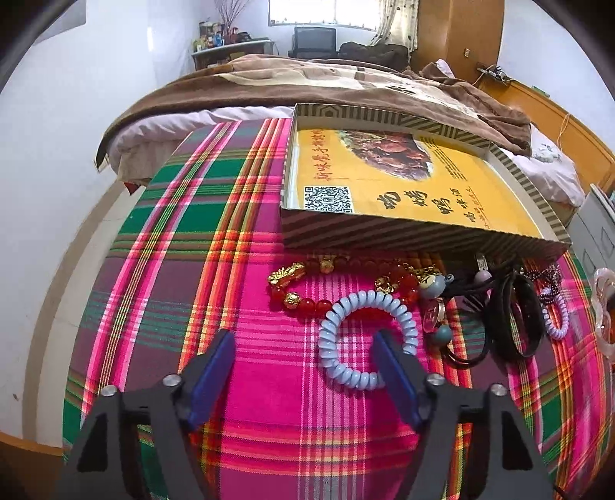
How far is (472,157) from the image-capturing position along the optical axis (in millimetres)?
272

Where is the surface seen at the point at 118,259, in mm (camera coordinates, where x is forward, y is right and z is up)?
(152, -155, 8)

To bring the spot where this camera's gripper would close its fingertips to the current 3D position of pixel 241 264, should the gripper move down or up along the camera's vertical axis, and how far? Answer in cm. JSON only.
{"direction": "up", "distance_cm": 3.8}

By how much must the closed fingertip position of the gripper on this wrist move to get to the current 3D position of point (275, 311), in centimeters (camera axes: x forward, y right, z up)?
(0.3, -1.7, 1.1)

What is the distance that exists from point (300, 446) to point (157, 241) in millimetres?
174

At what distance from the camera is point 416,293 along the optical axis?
0.133m

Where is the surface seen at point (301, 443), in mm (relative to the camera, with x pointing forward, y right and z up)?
(91, -1, -84)

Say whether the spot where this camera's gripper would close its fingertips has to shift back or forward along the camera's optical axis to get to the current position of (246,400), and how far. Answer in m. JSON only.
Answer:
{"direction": "back", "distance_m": 0.027}

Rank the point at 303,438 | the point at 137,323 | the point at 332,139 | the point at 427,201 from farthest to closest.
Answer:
the point at 332,139
the point at 427,201
the point at 137,323
the point at 303,438

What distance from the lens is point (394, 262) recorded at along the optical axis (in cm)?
15.4

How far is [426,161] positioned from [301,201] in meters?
0.174

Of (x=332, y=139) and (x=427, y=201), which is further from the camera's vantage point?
(x=332, y=139)

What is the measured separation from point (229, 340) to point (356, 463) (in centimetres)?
8.9

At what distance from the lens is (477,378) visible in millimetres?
105

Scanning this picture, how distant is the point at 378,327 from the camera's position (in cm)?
12.8

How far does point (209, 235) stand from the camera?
167mm

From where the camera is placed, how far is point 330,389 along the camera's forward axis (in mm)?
108

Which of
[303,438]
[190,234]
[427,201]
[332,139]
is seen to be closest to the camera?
[303,438]

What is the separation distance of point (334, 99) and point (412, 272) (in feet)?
1.894

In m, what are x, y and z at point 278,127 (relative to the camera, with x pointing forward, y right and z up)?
(0.287, -0.037, 0.199)

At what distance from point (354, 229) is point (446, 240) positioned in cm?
6.9

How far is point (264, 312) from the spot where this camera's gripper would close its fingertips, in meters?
0.025

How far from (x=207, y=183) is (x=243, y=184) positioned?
39 millimetres

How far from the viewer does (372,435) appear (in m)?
0.093

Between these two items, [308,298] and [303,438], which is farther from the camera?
[308,298]

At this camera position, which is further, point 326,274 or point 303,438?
point 326,274

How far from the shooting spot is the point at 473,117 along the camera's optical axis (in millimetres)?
684
